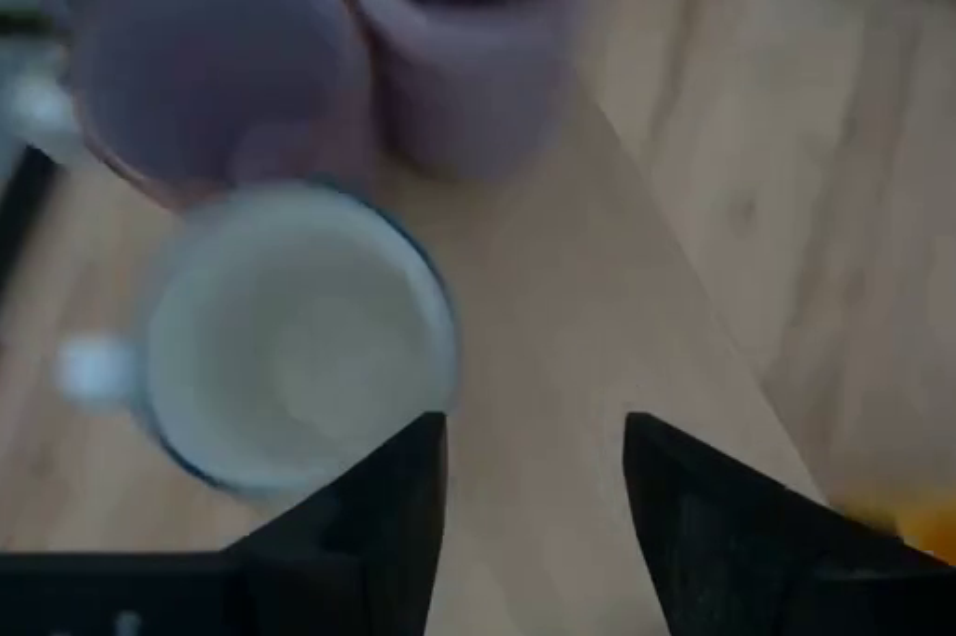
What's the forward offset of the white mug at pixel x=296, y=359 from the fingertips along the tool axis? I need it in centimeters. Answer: Roughly 5.1 cm ahead of the tips.
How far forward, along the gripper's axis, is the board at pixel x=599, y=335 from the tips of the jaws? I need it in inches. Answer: Still 6.5 in.
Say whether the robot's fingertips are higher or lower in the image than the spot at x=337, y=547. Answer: The robot's fingertips are higher in the image.
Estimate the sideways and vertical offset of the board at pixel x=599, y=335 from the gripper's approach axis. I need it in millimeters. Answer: Move the gripper 39 mm to the right and 37 mm down.
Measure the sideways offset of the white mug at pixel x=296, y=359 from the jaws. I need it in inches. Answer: About 2.4 in to the left, I think.
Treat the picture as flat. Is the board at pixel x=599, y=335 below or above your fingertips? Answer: The board at pixel x=599, y=335 appears above the fingertips in the picture.
